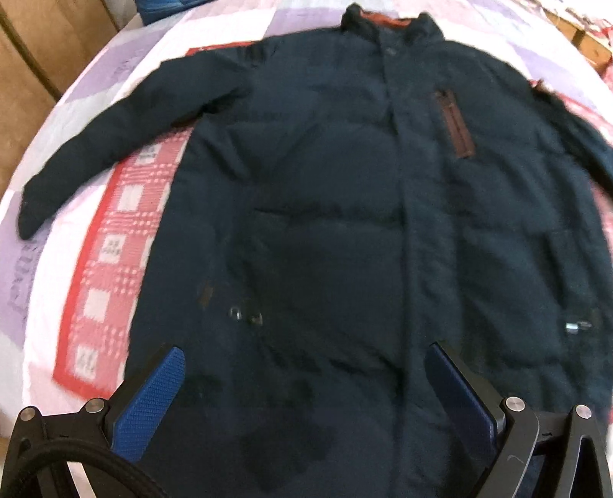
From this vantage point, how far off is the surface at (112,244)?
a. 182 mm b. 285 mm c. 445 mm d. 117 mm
b
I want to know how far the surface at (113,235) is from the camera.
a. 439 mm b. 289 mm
b
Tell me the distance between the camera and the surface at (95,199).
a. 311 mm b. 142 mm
a
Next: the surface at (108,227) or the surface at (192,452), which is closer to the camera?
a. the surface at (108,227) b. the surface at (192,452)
b
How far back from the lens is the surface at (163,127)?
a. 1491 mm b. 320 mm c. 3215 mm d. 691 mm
b
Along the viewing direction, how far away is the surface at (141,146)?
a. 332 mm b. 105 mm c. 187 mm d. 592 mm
a
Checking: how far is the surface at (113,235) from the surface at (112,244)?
16 mm
